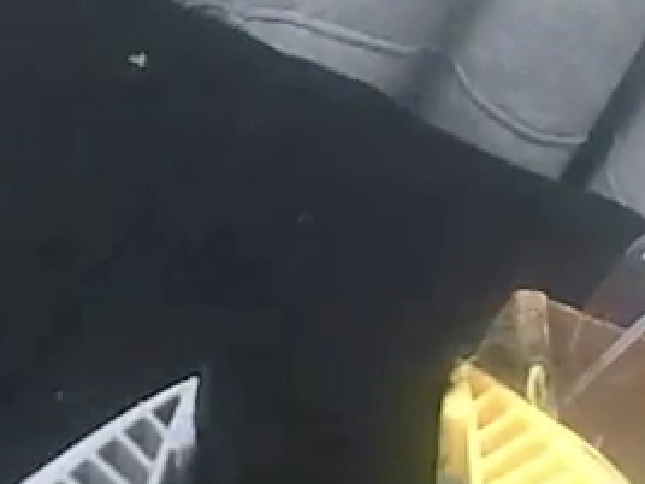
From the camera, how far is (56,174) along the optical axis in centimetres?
33.2

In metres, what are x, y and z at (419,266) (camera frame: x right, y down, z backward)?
(0.033, 0.008, -0.371)

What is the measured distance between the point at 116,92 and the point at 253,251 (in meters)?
0.082

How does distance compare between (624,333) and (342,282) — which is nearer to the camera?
(624,333)

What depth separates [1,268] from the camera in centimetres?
29.4

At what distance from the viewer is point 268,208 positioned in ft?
1.183

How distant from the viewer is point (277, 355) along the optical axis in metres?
0.310

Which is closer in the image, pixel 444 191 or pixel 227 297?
pixel 227 297

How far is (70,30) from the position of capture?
1.296ft

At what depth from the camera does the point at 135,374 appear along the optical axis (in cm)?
28.5

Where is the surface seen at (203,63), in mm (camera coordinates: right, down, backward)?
(-45, -68, -413)

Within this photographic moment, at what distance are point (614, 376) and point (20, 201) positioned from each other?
0.173 metres

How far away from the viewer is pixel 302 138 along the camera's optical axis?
403 millimetres

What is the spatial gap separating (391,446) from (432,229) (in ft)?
0.359

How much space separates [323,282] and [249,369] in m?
0.052

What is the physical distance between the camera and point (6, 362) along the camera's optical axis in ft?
0.890

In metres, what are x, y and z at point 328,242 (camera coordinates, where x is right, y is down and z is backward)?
(0.002, 0.000, -0.360)

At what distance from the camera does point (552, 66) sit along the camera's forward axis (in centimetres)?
46.7

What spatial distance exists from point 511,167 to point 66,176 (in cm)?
19.3

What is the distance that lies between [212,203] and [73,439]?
0.110 metres

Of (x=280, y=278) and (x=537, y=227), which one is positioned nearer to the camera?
(x=280, y=278)
